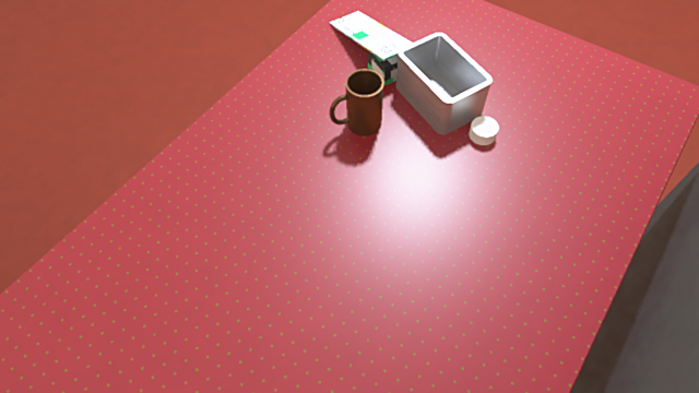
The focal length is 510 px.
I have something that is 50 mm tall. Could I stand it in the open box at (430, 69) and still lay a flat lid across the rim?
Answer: Yes.
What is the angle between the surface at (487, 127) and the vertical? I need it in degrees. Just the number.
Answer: 90
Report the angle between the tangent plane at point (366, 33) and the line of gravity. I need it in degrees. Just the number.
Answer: 73
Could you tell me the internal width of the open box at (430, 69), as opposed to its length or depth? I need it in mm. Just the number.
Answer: 91
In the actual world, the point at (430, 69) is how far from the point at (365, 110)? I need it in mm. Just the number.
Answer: 225
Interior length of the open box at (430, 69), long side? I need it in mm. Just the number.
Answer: 145
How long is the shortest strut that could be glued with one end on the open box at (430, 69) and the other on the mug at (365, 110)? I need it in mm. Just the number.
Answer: 69
